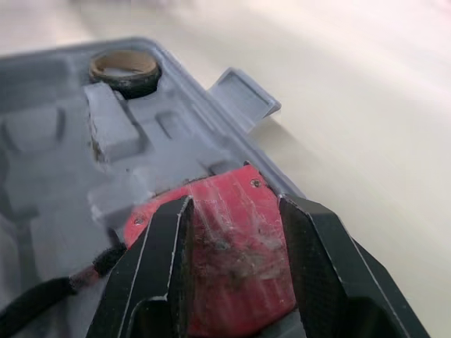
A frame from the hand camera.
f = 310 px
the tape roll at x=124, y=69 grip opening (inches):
1.5
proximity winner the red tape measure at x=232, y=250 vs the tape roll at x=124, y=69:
red tape measure
